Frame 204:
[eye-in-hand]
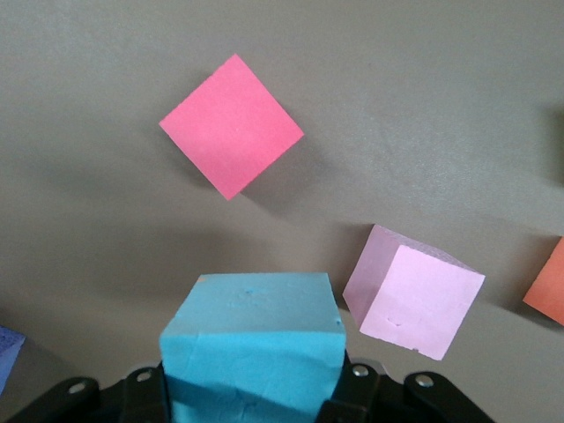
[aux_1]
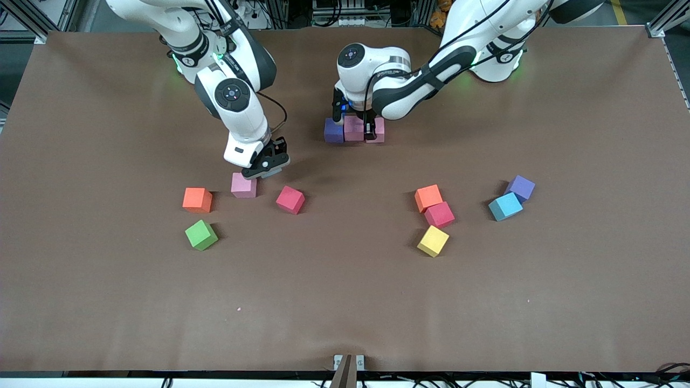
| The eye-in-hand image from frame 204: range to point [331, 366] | 0.114 metres |
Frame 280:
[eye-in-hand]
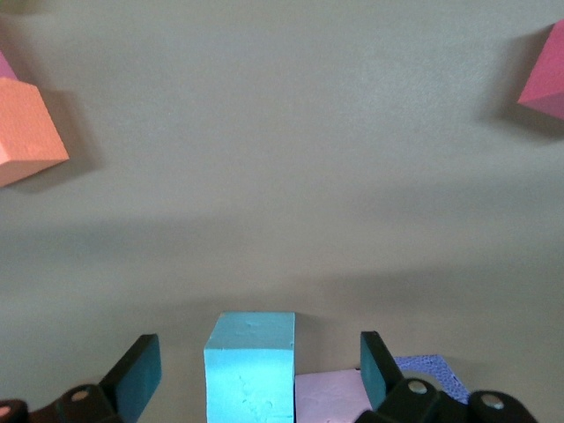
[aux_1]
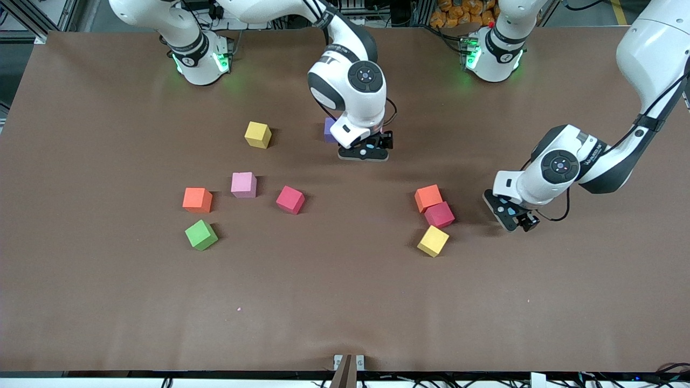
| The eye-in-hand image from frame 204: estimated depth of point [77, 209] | 0.257 metres |
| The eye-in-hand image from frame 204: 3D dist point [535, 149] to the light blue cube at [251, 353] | 0.267 metres |
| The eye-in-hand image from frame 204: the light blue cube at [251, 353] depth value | 0.113 metres |
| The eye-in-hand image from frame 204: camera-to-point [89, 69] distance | 0.241 metres |
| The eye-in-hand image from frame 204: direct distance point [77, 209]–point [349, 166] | 0.208 metres |
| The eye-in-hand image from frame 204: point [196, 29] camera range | 0.239 metres |
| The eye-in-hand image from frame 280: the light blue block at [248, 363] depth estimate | 0.231 metres |
